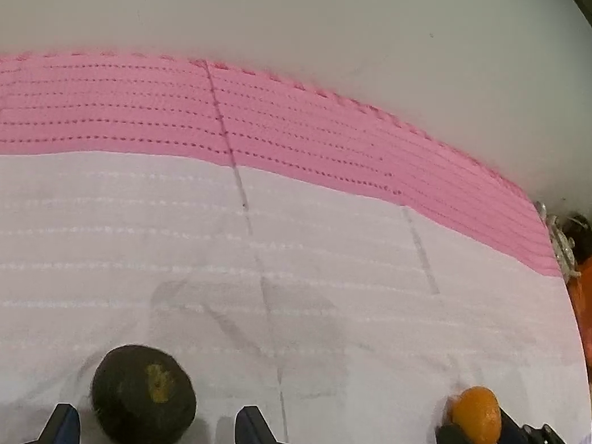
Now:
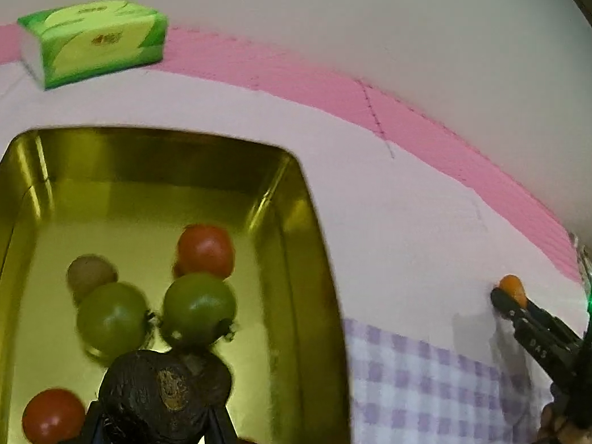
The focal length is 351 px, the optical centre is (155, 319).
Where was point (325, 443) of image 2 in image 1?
out of view
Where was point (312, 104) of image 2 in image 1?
[81, 144]
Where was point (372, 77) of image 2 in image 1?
[224, 51]
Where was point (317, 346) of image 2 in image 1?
out of view
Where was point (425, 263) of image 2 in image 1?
out of view
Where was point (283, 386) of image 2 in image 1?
out of view
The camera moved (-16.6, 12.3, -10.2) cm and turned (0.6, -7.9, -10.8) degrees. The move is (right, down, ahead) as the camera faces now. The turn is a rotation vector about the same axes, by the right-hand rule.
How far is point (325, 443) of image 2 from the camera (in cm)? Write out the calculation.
Same point in image 1: out of view, so can't triangulate
Depth by eye ~ 14.2 cm
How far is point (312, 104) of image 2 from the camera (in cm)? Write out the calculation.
Same point in image 1: (81, 144)
Lens distortion: too large to triangulate
Depth by eye ~ 29.6 cm
